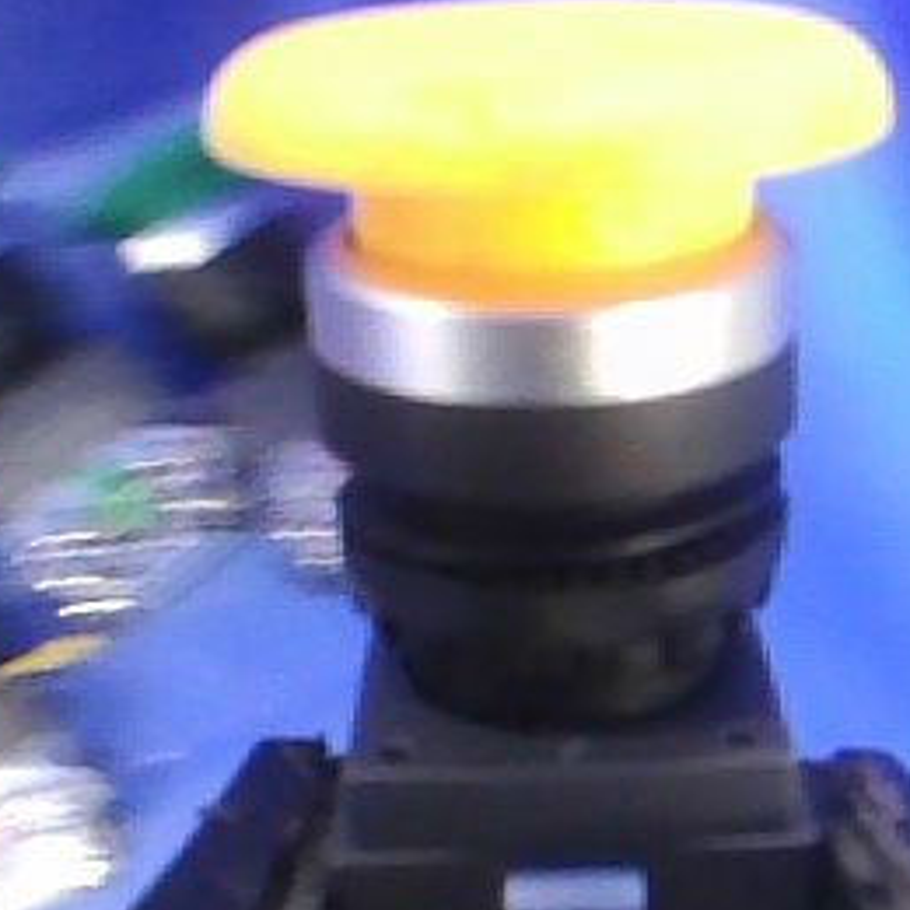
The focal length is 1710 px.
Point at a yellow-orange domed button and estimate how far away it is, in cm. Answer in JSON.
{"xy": [530, 148], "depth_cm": 9.0}
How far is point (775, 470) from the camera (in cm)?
11.0
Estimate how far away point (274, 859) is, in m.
0.10
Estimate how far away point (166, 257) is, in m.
0.24
